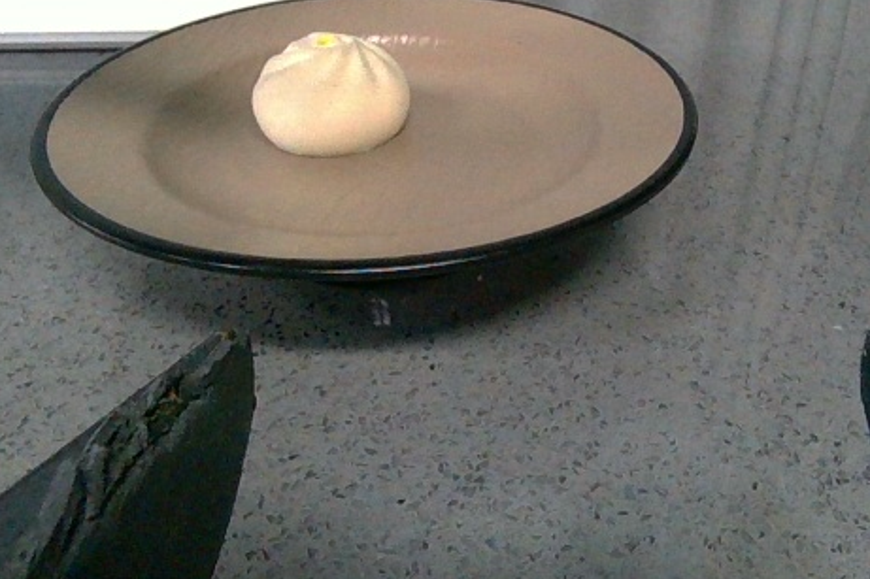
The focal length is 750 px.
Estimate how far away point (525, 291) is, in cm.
24.5
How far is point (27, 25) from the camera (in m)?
0.465
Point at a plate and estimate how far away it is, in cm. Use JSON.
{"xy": [548, 123], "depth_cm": 29.5}
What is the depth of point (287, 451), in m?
0.189
